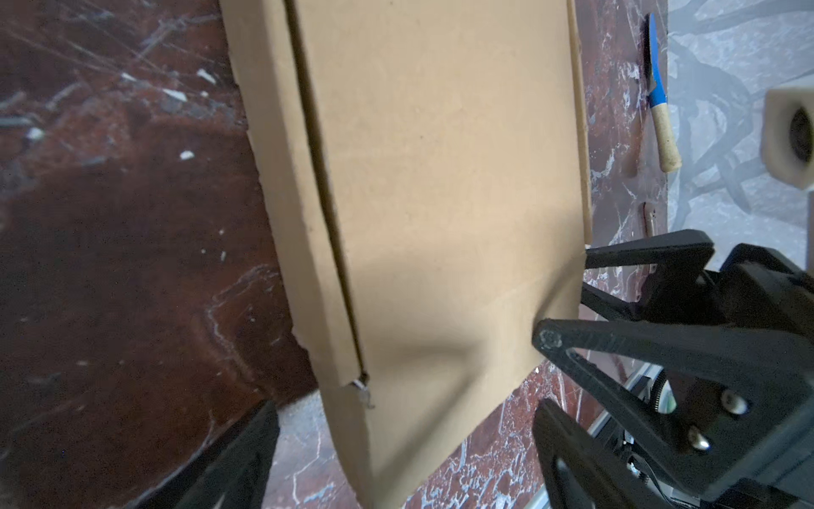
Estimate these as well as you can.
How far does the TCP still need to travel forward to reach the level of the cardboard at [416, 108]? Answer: approx. 0.031 meters
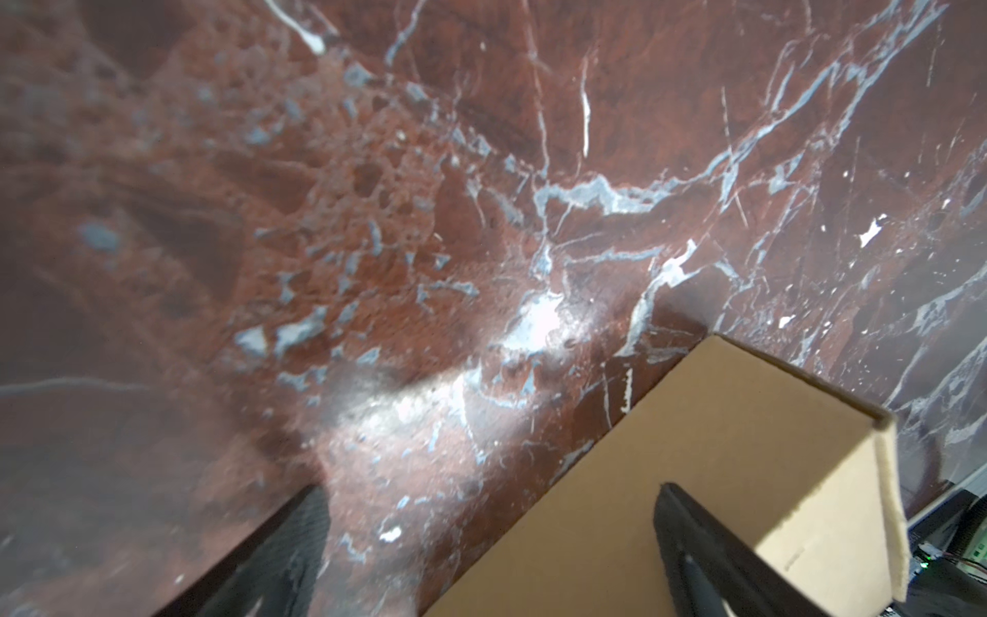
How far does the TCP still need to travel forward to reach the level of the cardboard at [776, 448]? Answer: approx. 0.006 meters
